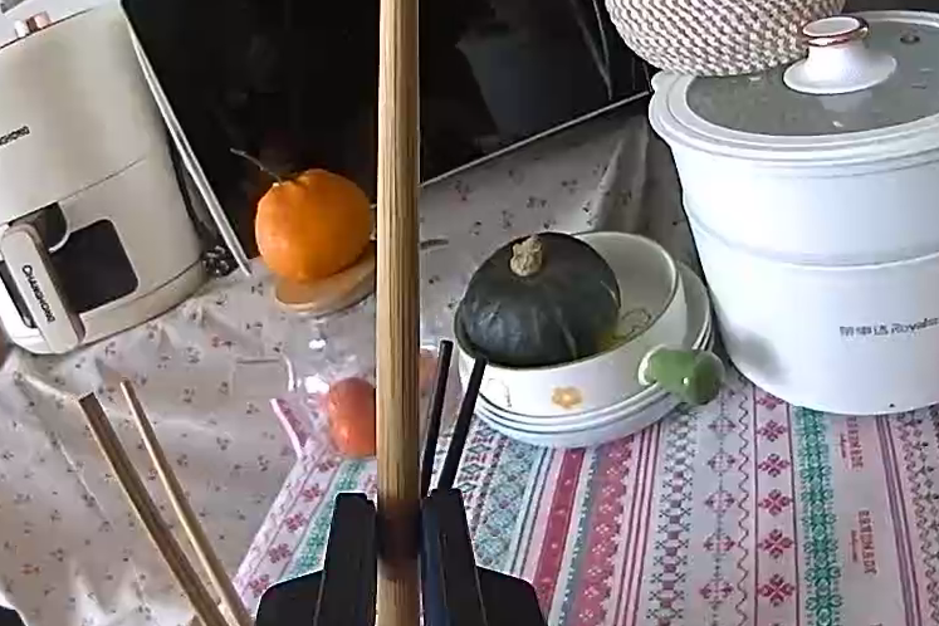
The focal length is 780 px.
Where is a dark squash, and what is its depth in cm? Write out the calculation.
Pixel: (539, 303)
Edge pixels: (461, 300), (619, 300)
Size in the image = 619 − 461 = 158 px
Real size ≈ 9.7 cm
Distance = focal length × real size ÷ size in the image = 780 × 9.7 ÷ 158 = 47.9 cm
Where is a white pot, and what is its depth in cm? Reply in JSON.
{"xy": [840, 179], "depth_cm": 30.6}
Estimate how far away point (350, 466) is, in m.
0.539
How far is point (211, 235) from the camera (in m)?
0.716
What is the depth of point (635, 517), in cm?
40.7
